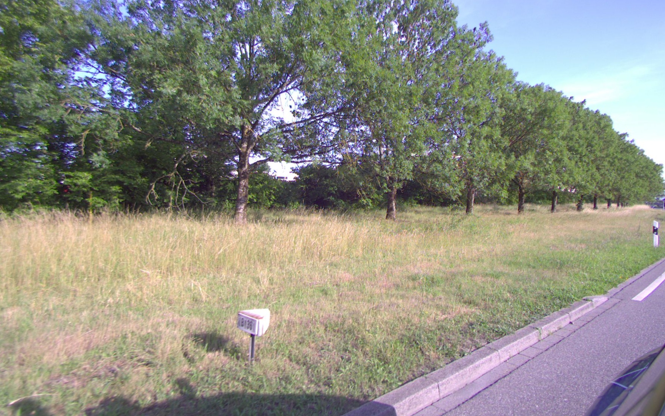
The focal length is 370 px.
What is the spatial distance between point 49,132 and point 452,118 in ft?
58.4

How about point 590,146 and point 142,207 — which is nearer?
point 142,207

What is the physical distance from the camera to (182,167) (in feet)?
71.8

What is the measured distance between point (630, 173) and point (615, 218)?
674 inches

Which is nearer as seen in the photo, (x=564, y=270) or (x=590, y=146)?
(x=564, y=270)

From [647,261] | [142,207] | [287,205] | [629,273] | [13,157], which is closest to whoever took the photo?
[629,273]

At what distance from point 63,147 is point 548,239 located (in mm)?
20614

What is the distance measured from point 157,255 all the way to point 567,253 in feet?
34.0

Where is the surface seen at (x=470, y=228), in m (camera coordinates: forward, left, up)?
(15.59, -5.72, -0.82)

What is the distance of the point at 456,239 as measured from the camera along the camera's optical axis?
13.4 m

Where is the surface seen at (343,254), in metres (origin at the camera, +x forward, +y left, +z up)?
(9.56, -0.27, -1.14)

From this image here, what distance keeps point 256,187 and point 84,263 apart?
56.9ft

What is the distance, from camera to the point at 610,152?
42.2m

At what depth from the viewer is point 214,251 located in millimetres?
8382

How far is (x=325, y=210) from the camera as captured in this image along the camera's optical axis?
26.1 meters

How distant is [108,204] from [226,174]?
12532 mm

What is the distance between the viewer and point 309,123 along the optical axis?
48.5 feet

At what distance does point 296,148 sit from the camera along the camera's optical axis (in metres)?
14.8

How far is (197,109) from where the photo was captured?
31.8ft

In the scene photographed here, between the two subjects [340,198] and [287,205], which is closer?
[287,205]

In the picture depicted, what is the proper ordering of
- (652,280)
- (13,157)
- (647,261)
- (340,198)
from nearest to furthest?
(652,280) → (647,261) → (13,157) → (340,198)

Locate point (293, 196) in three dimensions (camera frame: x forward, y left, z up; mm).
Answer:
(27186, 2848, 828)

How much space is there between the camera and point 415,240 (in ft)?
38.9
